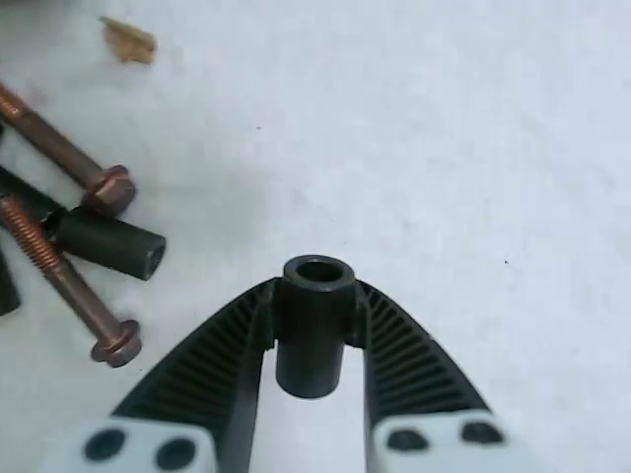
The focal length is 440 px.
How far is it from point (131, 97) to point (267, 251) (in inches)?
3.08

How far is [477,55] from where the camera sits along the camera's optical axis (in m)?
0.163

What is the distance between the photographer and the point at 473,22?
16.1 cm

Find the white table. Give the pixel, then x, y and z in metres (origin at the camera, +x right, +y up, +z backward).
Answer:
[444,148], at (0.046, 0.034, -0.171)

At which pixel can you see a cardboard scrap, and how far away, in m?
(129,41), 0.163 m

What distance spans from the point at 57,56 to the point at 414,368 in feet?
0.544

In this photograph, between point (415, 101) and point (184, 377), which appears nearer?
point (184, 377)

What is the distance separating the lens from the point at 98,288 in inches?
7.22

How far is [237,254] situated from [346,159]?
0.058 meters

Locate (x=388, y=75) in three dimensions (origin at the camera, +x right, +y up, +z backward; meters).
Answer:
(0.024, 0.060, -0.165)

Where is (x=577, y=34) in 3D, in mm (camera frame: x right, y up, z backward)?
(92, 74, -162)

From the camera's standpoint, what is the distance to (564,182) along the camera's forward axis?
174 millimetres

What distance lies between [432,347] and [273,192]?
0.095 m

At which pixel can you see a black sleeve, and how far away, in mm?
(315, 340), 124 mm

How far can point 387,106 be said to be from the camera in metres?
0.167

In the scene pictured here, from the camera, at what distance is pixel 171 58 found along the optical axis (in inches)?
6.51

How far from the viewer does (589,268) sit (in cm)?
18.3

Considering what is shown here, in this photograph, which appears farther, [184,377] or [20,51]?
[20,51]

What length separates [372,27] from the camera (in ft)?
0.527
